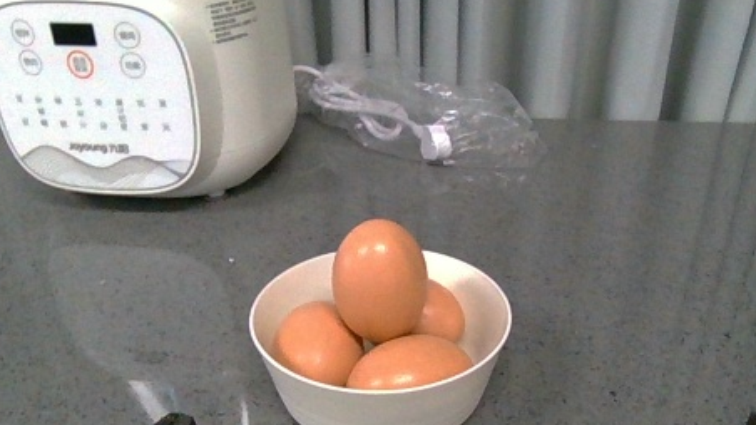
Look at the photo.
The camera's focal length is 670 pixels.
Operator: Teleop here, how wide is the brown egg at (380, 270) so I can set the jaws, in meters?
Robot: Roughly 0.041 m
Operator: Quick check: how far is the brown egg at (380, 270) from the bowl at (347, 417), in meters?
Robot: Roughly 0.062 m
